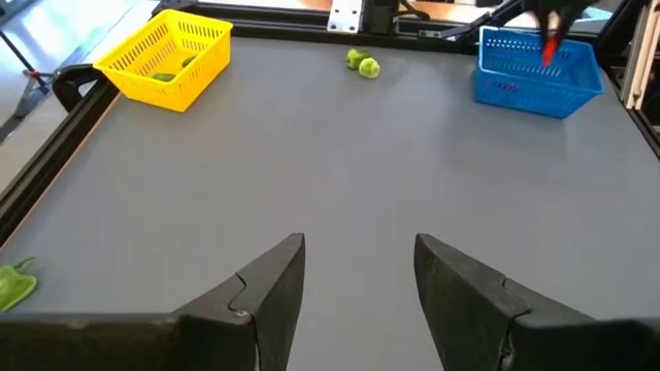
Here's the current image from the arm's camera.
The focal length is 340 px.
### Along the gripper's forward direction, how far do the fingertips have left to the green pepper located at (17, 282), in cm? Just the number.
14.0

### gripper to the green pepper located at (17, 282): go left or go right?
left

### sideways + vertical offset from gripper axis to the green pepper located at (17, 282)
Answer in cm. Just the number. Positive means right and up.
[-28.0, -11.6]

